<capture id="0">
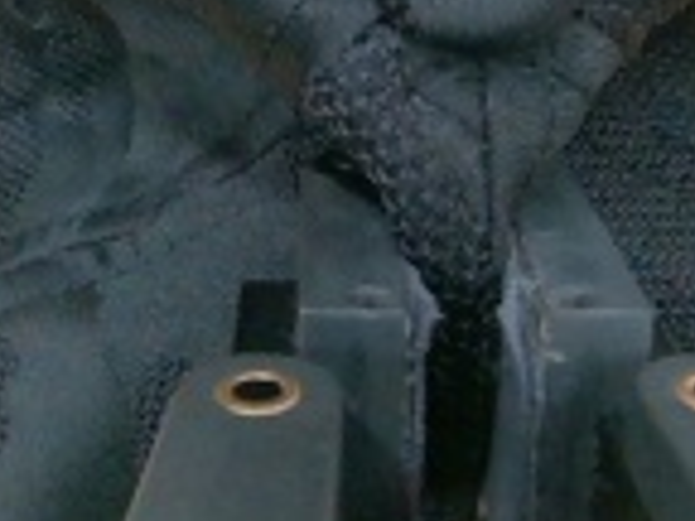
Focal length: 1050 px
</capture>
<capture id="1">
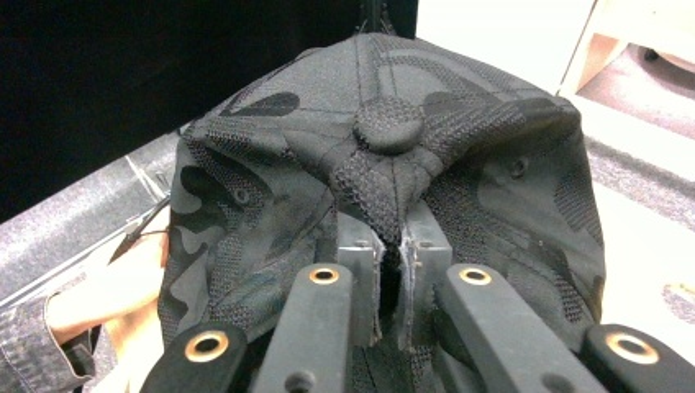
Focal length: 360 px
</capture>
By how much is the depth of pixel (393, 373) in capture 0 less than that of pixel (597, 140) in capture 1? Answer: 123.2 cm
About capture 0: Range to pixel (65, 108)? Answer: roughly 11.0 cm
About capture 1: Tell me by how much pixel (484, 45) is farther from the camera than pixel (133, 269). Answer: roughly 99.7 cm
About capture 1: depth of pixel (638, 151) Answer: roughly 125.8 cm
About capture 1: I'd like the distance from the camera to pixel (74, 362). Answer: roughly 38.6 cm
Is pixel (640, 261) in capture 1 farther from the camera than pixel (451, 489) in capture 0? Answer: yes
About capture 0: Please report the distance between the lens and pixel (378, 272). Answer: roughly 8.3 cm
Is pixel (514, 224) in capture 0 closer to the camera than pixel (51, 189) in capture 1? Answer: yes
